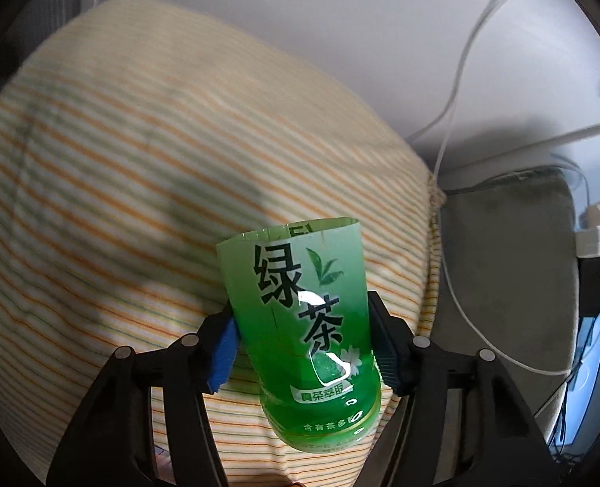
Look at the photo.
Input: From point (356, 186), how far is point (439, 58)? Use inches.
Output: 6.7 in
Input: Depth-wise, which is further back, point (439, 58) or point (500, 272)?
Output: point (500, 272)
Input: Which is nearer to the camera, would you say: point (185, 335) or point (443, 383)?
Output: point (443, 383)
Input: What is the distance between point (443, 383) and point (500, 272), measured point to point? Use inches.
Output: 8.7 in
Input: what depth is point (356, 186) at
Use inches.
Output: 6.5 in
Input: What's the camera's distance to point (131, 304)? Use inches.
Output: 3.3 in
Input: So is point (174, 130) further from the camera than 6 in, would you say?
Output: no
